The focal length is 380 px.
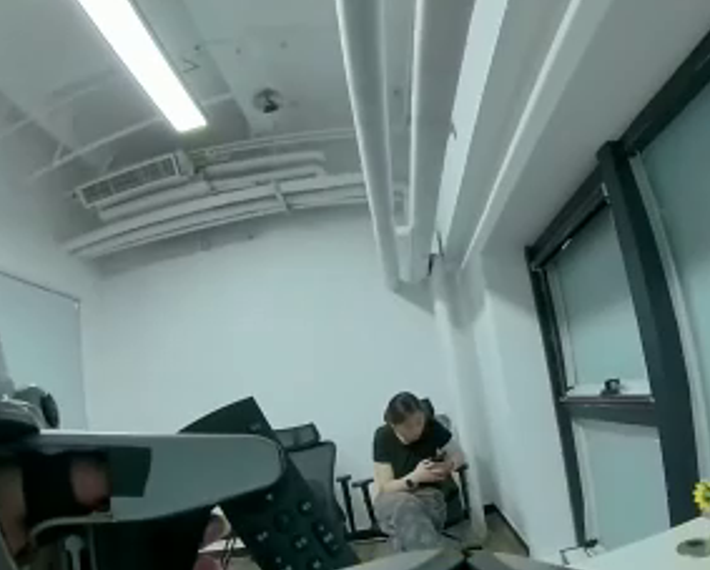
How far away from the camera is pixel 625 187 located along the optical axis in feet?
3.276

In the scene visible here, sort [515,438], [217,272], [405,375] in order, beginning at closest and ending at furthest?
[515,438] < [405,375] < [217,272]

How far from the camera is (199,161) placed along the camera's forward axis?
3.145 m

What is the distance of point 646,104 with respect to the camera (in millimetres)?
862

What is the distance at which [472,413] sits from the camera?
97.05 inches

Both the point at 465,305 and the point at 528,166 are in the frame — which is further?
the point at 465,305

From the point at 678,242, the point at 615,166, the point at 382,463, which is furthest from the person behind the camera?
the point at 382,463

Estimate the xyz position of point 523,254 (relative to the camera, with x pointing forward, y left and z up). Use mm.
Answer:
(1946, -889, 189)

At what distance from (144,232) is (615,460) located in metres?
3.660

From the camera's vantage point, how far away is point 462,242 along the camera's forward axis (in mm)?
2392

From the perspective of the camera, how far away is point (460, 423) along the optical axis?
7.911ft

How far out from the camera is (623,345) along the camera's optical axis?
1184 mm

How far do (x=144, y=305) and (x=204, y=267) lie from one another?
0.655m

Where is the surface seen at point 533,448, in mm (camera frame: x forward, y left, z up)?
(1675, -886, -828)

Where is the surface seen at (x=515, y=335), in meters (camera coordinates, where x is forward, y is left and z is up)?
(1.842, -0.820, -0.244)

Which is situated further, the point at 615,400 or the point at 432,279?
the point at 432,279

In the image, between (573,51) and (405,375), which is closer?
(573,51)

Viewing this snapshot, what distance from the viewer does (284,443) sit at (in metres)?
2.506

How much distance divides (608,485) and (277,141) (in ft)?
10.397

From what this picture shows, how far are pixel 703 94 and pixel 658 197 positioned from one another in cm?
33.8

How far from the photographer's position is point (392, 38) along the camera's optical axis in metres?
2.304

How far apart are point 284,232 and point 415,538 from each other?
8.722 feet

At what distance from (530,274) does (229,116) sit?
2472 mm
